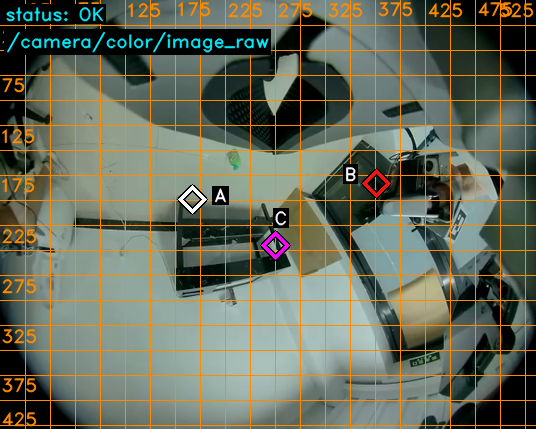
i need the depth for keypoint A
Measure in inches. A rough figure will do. 46in.
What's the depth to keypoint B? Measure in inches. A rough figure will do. 45in.
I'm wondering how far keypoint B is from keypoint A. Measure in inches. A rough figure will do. 79in.
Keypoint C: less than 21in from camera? No.
